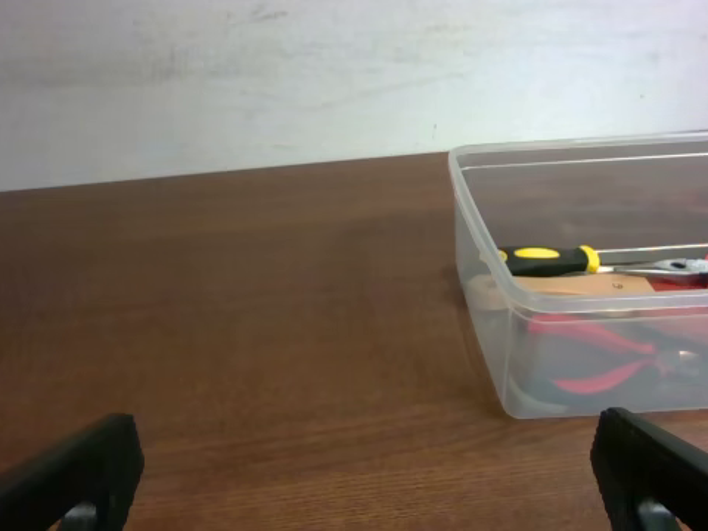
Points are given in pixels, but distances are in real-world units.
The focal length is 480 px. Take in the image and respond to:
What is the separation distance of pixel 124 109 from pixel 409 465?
0.503 metres

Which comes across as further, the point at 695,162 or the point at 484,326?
the point at 695,162

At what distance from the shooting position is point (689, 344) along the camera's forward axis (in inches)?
9.22

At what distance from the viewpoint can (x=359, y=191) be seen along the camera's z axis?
0.534 metres

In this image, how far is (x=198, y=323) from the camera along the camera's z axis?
36.5 cm

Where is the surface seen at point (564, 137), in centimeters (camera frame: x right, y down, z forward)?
(27.2, -16.5, 60.8)

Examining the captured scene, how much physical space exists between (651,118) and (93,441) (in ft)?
2.327

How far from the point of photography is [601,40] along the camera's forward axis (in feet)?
1.786

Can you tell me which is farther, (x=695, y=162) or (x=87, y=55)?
(x=87, y=55)

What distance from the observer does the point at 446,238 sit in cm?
44.1

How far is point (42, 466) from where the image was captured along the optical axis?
0.234 feet

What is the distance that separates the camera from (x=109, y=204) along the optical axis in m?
0.549

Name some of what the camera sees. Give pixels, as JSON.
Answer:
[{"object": "container", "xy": [488, 339]}]

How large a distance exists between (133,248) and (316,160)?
0.798 ft

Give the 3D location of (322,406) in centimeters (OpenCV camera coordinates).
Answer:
(-1.9, 8.6, 29.3)

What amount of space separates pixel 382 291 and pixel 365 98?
0.923ft

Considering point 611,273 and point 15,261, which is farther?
point 15,261

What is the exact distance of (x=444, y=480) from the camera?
24.9cm
